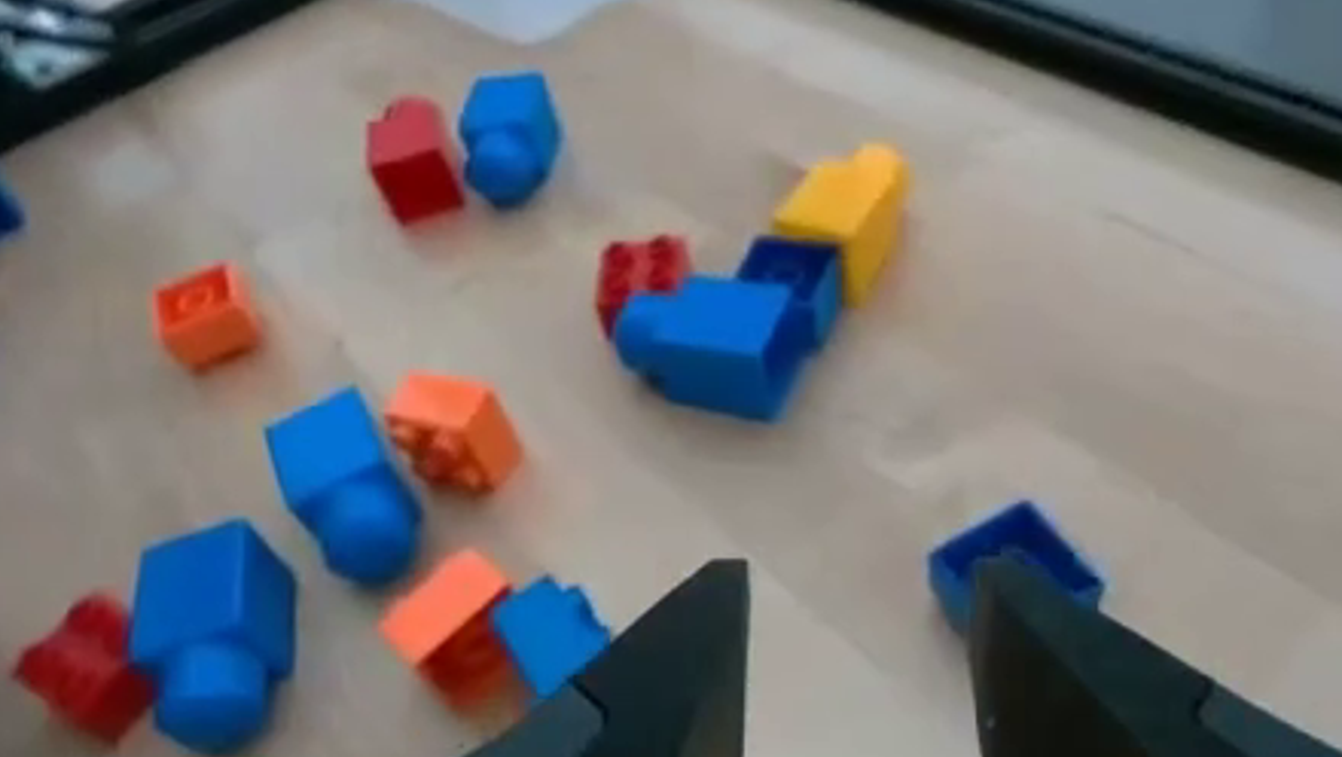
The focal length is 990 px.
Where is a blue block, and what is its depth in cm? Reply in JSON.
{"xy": [346, 492], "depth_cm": 29.4}
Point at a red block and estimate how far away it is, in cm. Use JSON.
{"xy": [407, 144], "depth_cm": 41.4}
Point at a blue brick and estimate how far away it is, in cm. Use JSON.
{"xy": [550, 630], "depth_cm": 25.0}
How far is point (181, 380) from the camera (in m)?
0.385
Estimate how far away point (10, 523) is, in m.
0.348
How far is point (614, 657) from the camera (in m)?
0.079
